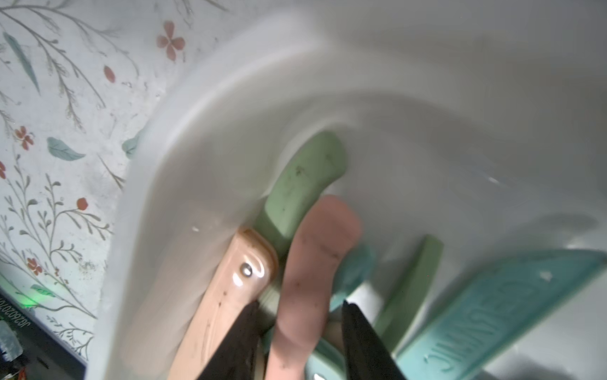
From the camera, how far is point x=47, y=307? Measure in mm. 202 millimeters
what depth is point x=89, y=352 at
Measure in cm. 19.0 centimeters
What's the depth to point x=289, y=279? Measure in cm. 8.4 centimeters
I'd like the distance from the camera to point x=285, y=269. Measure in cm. 9.3 centimeters
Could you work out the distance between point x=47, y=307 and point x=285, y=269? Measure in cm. 24.4 centimeters
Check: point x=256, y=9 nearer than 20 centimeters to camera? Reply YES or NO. YES
